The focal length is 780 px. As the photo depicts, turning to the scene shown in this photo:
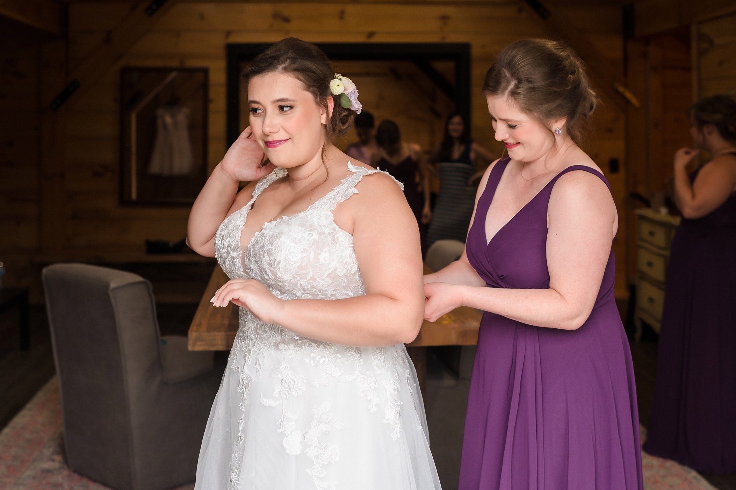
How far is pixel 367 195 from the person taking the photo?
4.91ft

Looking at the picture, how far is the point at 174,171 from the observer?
7.04m

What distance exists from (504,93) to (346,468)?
2.78 feet

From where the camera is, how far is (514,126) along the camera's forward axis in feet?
5.56

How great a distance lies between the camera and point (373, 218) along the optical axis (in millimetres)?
1459

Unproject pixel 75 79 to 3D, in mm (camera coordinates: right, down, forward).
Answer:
(-2584, -1462, 6826)

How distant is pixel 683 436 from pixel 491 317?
77.9 inches

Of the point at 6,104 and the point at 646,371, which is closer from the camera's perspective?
the point at 646,371

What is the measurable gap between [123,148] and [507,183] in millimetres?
5776

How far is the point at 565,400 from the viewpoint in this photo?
1.73 m

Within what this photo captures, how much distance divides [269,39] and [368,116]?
172 centimetres

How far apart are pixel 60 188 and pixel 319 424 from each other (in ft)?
20.1

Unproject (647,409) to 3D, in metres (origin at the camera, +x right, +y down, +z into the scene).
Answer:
(1.44, 0.85, 4.03)

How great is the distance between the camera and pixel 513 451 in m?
1.76

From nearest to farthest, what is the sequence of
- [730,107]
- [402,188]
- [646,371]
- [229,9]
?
[402,188] < [730,107] < [646,371] < [229,9]

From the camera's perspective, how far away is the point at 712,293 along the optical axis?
11.1 feet

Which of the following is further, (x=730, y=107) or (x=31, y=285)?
(x=31, y=285)

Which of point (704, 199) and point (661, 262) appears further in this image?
point (661, 262)

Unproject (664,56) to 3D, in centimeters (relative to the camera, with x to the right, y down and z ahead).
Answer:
(270, -172, 707)

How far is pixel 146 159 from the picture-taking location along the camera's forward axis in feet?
23.1

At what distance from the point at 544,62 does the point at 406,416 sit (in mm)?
802

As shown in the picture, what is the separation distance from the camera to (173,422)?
3.08 meters

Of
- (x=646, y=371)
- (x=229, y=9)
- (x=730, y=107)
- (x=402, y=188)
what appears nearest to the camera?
(x=402, y=188)
